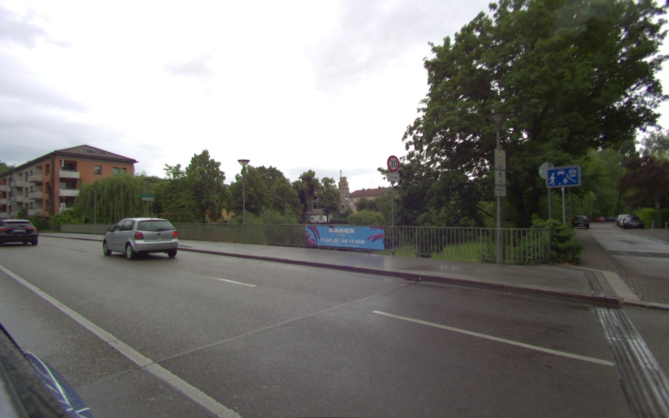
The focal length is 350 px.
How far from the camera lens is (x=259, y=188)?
69690 millimetres

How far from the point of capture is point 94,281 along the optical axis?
8.01 meters

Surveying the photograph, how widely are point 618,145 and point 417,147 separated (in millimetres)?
11039

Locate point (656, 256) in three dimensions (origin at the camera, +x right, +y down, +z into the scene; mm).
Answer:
(11665, 1674, 12378)

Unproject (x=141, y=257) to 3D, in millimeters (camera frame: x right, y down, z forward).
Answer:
(-6116, 1557, 11301)

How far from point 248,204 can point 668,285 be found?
64.4m

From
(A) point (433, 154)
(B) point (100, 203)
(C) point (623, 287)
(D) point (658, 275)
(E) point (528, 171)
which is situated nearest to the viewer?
(C) point (623, 287)

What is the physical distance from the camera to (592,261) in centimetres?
1073

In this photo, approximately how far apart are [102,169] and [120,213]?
16894 millimetres

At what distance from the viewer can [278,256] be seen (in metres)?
12.3

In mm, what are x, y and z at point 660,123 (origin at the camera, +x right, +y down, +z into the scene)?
(17276, -4289, 18140)

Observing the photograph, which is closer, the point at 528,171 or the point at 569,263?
the point at 569,263

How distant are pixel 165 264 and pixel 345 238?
640 centimetres

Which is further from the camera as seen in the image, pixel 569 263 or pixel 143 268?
pixel 143 268

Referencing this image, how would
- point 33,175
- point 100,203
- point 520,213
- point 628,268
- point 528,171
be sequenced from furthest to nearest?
point 33,175 → point 100,203 → point 520,213 → point 528,171 → point 628,268

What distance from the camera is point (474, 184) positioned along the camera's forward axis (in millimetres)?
16095

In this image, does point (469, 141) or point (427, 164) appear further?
point (427, 164)

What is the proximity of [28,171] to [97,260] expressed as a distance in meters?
68.4

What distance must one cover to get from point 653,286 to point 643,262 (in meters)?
4.43

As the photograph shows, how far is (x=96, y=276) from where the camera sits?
28.4ft

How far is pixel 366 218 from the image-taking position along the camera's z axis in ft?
238

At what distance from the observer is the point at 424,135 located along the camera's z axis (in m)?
19.5

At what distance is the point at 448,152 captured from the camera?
72.1ft
